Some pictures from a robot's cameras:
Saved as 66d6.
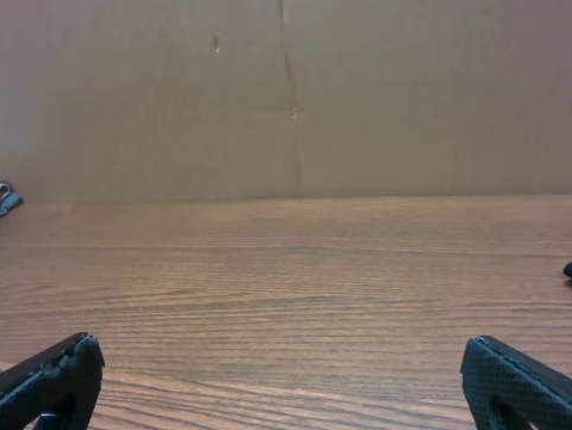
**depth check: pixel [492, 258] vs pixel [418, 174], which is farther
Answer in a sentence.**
Of the two, pixel [492, 258] and pixel [418, 174], the farther is pixel [418, 174].

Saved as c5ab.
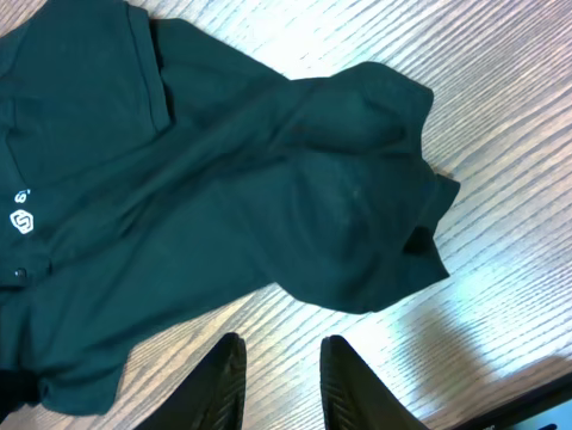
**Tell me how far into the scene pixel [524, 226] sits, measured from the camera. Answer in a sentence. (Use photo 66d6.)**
The distance between the lens and pixel [524, 226] is 499 millimeters.

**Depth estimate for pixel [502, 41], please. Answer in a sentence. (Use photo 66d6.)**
Pixel [502, 41] is at a depth of 507 millimeters.

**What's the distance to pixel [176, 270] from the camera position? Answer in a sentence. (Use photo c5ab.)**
From where the picture was taken, pixel [176, 270] is about 358 millimeters away.

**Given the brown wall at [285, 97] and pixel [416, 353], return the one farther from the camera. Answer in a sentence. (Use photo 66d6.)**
When the brown wall at [285, 97] and pixel [416, 353] are compared by camera distance, the farther is the brown wall at [285, 97].

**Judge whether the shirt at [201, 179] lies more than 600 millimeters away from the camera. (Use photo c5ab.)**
no

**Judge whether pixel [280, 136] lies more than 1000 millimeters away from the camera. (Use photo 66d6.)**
no

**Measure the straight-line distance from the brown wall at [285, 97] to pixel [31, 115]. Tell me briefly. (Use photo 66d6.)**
Straight-line distance, the brown wall at [285, 97] to pixel [31, 115]: 445 millimeters.

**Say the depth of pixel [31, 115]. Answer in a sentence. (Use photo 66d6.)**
From the lens, pixel [31, 115] is about 656 millimeters away.

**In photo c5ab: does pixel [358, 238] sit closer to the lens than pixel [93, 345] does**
yes

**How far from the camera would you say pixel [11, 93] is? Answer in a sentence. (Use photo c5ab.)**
The camera sees pixel [11, 93] at a depth of 342 millimeters.

